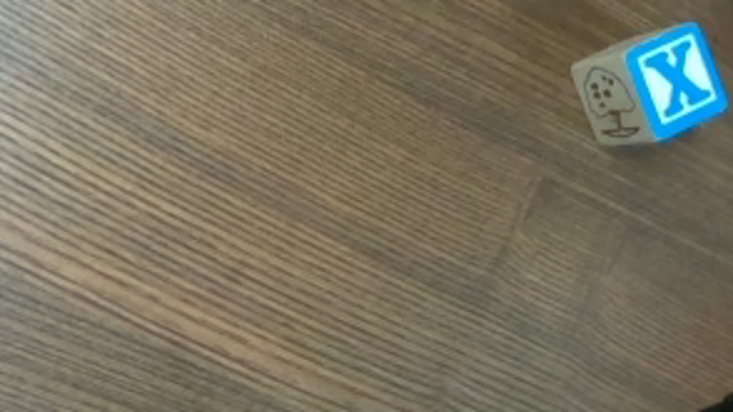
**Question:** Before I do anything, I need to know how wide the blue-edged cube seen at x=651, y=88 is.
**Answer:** 4.2 centimeters

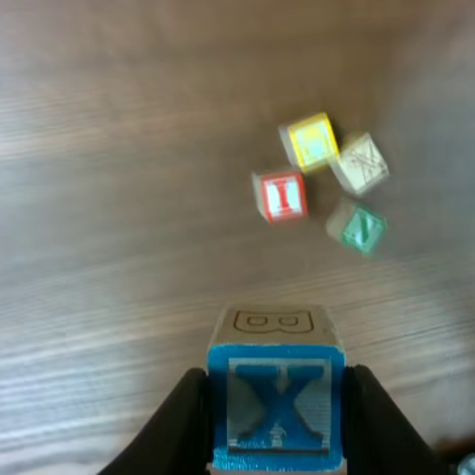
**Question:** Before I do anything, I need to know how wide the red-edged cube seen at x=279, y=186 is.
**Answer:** 3.3 centimeters

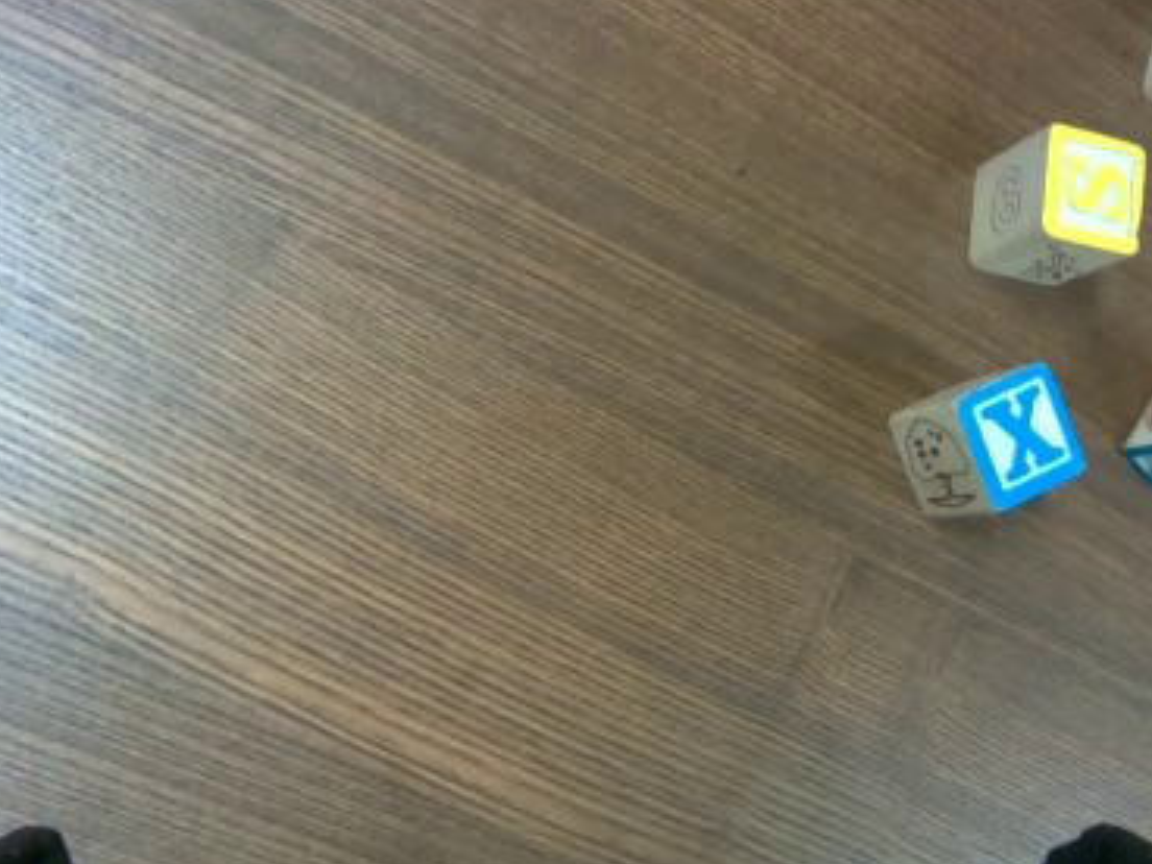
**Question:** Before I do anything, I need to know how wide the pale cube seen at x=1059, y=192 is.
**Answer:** 4.2 centimeters

